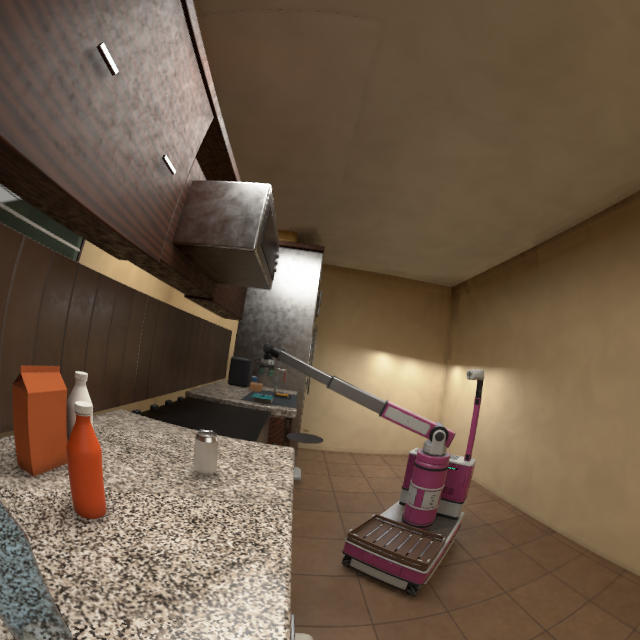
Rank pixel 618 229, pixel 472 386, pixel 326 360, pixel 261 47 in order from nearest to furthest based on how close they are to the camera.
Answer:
pixel 261 47, pixel 618 229, pixel 472 386, pixel 326 360

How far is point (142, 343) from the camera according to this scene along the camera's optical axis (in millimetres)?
1177

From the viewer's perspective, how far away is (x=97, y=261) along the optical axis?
2.119 metres

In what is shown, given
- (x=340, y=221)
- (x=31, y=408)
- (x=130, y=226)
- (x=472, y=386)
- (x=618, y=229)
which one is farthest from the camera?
(x=472, y=386)

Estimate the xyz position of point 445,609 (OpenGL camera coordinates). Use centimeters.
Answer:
(66.5, -153.3, -80.8)

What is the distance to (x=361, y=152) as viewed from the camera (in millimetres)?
1678

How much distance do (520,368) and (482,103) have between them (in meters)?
2.494

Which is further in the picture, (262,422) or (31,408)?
(262,422)

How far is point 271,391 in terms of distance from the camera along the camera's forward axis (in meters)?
2.545

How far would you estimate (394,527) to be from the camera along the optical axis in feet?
4.640

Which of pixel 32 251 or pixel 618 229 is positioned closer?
pixel 32 251

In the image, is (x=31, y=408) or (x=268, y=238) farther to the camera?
(x=268, y=238)

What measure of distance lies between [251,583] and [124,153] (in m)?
1.128

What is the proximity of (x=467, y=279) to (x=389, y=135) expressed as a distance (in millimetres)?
2923

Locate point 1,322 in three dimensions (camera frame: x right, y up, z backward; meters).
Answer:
(-0.801, -0.006, -0.377)

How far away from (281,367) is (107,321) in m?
2.110

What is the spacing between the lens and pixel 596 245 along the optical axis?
148.1cm

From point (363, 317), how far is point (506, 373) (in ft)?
6.976

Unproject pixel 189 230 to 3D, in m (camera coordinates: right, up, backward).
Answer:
(-0.599, 0.411, -1.154)

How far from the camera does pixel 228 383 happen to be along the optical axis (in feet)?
8.189

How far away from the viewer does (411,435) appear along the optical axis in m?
3.869

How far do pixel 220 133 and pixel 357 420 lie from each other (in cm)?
374.5

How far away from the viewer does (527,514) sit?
168.0 cm
